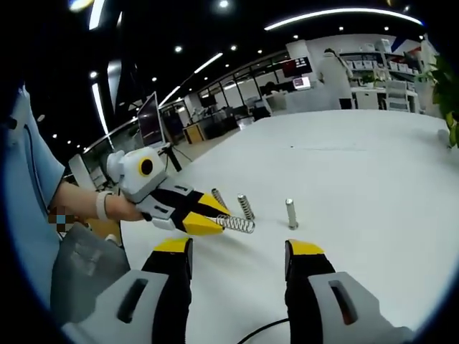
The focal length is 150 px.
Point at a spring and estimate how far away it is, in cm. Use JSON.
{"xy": [237, 223], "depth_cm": 16.9}
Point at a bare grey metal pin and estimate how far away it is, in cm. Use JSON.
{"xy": [289, 202], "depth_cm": 20.0}
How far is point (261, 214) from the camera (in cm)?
28.0
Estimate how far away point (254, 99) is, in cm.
517.0
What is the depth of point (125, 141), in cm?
480.5
